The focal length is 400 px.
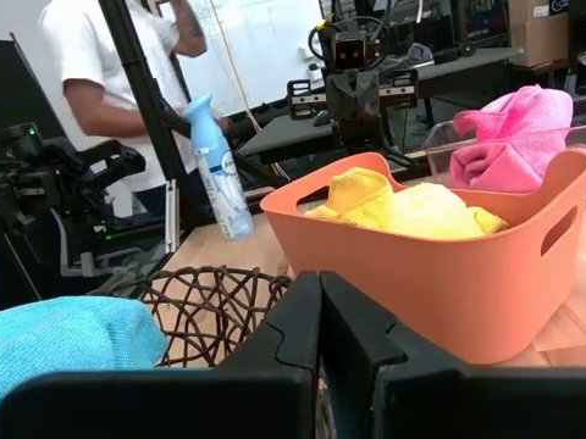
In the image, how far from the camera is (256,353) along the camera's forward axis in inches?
2.46

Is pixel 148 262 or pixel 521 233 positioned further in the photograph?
pixel 148 262

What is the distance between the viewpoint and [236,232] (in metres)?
0.699

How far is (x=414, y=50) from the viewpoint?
1378 millimetres

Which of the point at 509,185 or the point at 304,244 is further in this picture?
the point at 509,185

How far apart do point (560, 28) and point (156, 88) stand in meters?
2.480

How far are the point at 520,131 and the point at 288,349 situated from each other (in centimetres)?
58.2

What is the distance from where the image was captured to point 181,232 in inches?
32.03

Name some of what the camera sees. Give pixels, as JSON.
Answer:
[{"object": "person", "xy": [106, 73]}]

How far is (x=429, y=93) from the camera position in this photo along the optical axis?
1077 mm

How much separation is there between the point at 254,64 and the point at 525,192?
119.86 inches

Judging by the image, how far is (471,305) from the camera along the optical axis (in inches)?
10.50

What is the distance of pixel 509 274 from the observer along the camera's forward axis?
0.839 ft

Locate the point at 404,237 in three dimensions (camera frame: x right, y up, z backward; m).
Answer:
(0.073, -0.012, -0.259)

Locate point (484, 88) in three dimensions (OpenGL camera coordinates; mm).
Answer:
(509, 350, -1061)

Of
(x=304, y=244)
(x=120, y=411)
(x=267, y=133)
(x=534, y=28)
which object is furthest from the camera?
(x=534, y=28)

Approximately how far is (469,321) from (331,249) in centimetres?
11.1

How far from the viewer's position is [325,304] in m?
0.088
